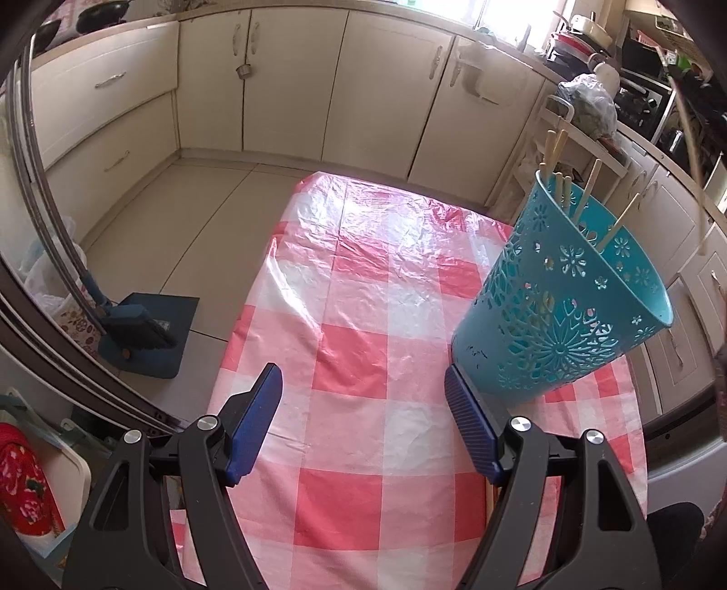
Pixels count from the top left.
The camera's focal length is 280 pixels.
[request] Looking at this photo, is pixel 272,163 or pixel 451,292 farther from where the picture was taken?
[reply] Pixel 272,163.
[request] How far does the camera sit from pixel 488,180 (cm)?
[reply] 102.5 cm.
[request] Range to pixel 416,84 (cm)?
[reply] 77.7 cm.
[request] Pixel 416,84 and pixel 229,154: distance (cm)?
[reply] 86.8 cm.
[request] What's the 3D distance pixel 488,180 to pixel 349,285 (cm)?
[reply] 105.8 cm.
